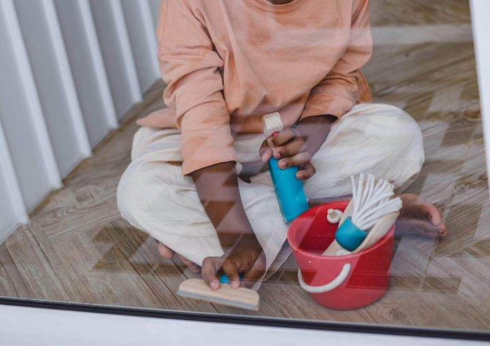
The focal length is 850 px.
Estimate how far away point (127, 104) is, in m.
1.688
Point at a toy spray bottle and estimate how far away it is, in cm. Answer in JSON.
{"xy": [284, 177], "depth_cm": 125.5}
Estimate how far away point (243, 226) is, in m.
1.250
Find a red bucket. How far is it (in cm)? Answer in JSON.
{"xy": [338, 270], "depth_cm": 113.4}
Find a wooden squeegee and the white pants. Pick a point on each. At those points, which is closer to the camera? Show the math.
Wooden squeegee: pixel (220, 294), depth ≈ 116.3 cm
White pants: pixel (332, 164), depth ≈ 133.8 cm
Depths: 116.3 < 133.8
Closer: wooden squeegee
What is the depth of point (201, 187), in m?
1.273
